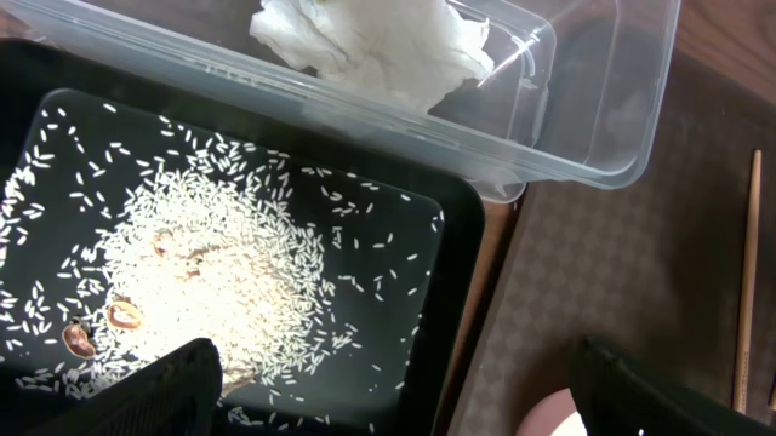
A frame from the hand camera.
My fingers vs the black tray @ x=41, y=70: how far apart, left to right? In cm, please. left: 18.3
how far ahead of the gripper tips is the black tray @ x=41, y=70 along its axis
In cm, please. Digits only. 14.7
